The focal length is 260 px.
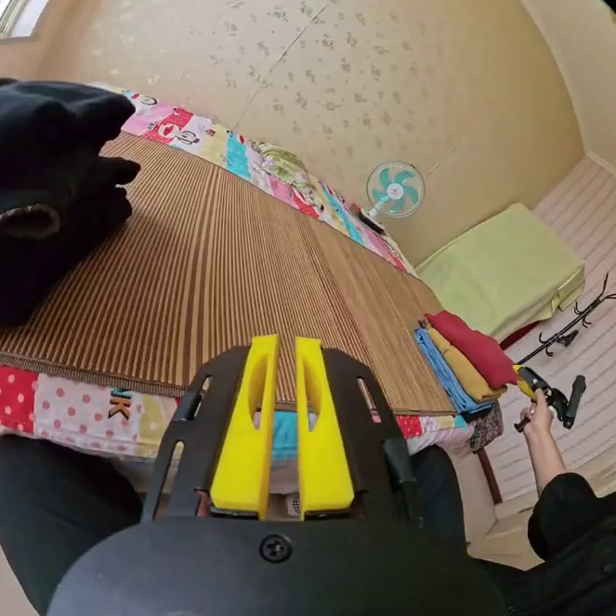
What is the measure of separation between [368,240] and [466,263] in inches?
52.15

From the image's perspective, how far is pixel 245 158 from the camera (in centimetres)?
113.1

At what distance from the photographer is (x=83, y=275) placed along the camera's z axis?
0.923 feet

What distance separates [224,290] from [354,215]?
142.5cm

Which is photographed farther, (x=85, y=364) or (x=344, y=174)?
(x=344, y=174)

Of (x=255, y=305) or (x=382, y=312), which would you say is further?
(x=382, y=312)

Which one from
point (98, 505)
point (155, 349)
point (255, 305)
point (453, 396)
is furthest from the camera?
point (453, 396)

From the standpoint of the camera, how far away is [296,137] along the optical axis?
1492 mm

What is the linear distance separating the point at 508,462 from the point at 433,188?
2.543 metres

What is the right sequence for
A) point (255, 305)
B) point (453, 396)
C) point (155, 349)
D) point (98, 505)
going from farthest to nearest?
point (453, 396)
point (255, 305)
point (155, 349)
point (98, 505)

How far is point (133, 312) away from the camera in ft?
0.977

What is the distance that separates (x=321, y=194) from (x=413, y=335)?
0.998 m

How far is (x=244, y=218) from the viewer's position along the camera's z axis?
2.304 feet

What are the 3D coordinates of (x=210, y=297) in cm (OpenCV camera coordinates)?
(-15.8, -1.9, 41.1)

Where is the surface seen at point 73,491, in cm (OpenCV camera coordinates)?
(-23.3, 17.3, 15.0)

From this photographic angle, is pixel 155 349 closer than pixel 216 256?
Yes

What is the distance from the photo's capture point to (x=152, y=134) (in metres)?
0.762

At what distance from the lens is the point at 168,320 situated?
328mm

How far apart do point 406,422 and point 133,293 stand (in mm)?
594

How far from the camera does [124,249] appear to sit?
35.9cm

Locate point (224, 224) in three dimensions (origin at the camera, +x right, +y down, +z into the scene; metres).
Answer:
(-0.200, -0.209, 0.610)

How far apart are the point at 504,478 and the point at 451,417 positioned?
2232 mm

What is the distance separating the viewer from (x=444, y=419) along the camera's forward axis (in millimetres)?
670
